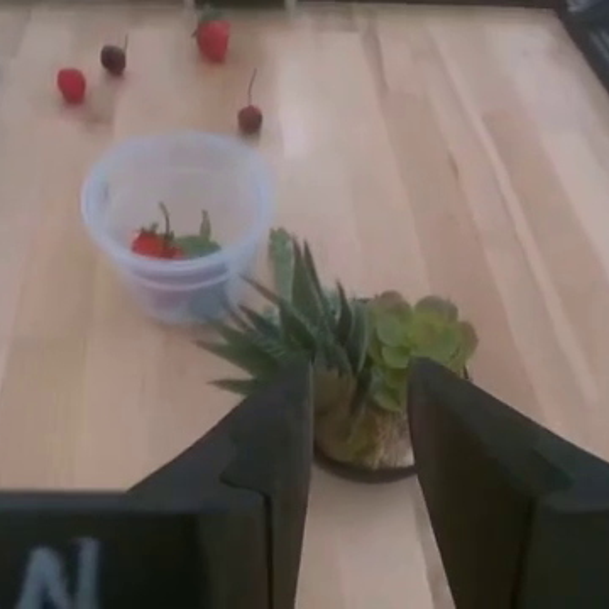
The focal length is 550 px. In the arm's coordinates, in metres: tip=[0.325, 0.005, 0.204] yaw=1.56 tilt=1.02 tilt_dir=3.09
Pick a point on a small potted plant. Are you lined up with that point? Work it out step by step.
Small potted plant: at (359, 335)
Where the gripper would land if lowered vertically: (296, 593)
Error right in the image ≈ 0.022 m
Error up in the image ≈ 0.092 m
Image right, in the arm's axes = (cos(yaw), sin(yaw)) = (cos(1.56), sin(1.56)) = (0.011, 1.000)
Image up, in the arm's axes = (-sin(yaw), cos(yaw)) = (-1.000, 0.011)
Move = error right · image right + error up · image up = 0.022 · (0.011, 1.000) + 0.092 · (-1.000, 0.011) = (-0.092, 0.023) m
New position = tip + move = (0.325, 0.005) + (-0.092, 0.023) = (0.233, 0.028) m
Length of the move = √((-0.092)² + 0.023²) = 0.095 m
Lined up (within 0.02 m)? 0.095 ≥ 0.02, so no
